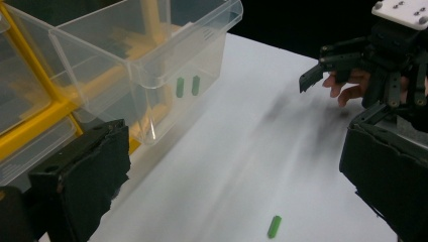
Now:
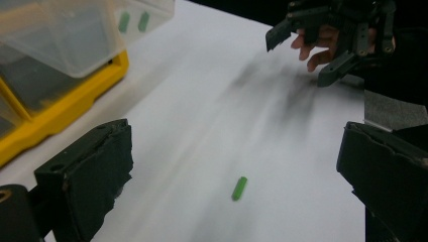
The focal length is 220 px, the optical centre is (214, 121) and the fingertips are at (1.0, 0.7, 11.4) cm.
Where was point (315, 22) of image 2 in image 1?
[347, 66]
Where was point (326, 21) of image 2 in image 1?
[358, 66]
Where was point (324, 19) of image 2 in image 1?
[356, 64]
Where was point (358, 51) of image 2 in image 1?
[390, 102]
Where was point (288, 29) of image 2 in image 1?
[320, 73]
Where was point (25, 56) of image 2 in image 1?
[96, 118]
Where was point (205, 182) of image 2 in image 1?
[242, 218]
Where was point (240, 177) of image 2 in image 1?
[274, 216]
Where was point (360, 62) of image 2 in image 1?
[392, 111]
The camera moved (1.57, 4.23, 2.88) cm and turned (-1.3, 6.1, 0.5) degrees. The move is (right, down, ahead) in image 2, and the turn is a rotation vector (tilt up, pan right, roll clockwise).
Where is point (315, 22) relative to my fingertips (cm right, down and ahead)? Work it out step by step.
In image 1: (347, 66)
Lens distortion: small
Without the rotation = (347, 66) rotated by (1.3, -6.1, -0.5) degrees = (317, 63)
Shift in y = 63 - 22 = 41 px
Pixels from centre = 63 - 121 = -58 px
Depth = (focal length · move down - pixels from centre · move ahead) / shift = (220 · 4.23 - (-58) · 2.88) / 41 = (930.6 - (-167.04)) / 41 = 1097.64 / 41 = 26.8 cm
Right of the camera ≈ 12.5 cm
Down from the camera ≈ -12.2 cm
From the fingertips = (right, down, depth) - fingertips = (12.5, -12.2, 26.8) - (1.0, 0.7, 11.4) = (11.5, -12.9, 15.4) cm
Would closing now pinch that exact spot? no
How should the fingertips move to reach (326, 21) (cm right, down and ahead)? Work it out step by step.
In image 1: (358, 66)
Lens distortion: small
Without the rotation = (358, 66) rotated by (1.3, -6.1, -0.5) degrees = (327, 63)
Shift in y = 63 - 21 = 42 px
Pixels from centre = 63 - 121 = -58 px
Depth = (focal length · move down - pixels from centre · move ahead) / shift = (220 · 4.23 - (-58) · 2.88) / 42 = (930.6 - (-167.04)) / 42 = 1097.64 / 42 = 26.1 cm
Right of the camera ≈ 13.4 cm
Down from the camera ≈ -12.0 cm
From the fingertips = (right, down, depth) - fingertips = (13.4, -12.0, 26.1) - (1.0, 0.7, 11.4) = (12.4, -12.7, 14.7) cm
Would closing now pinch that exact spot? no
